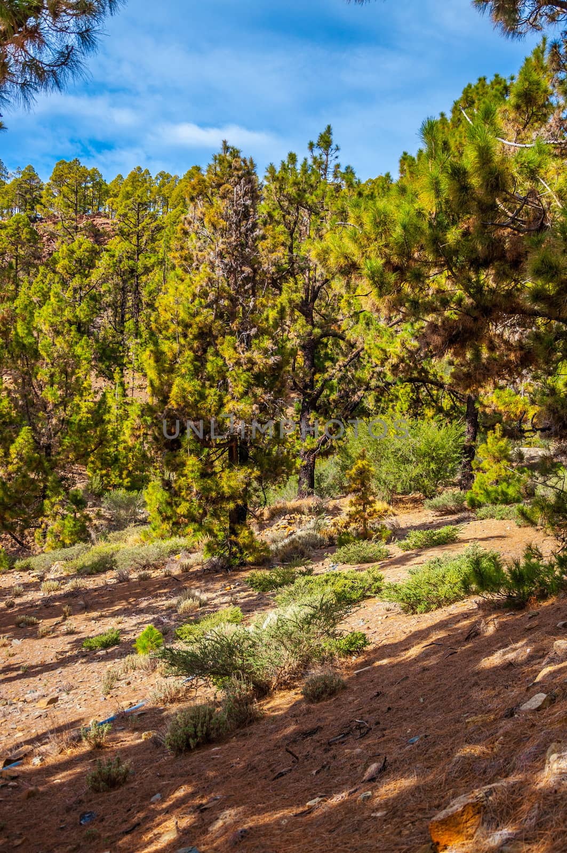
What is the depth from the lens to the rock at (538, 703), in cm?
324.4
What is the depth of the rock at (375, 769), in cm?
325.4
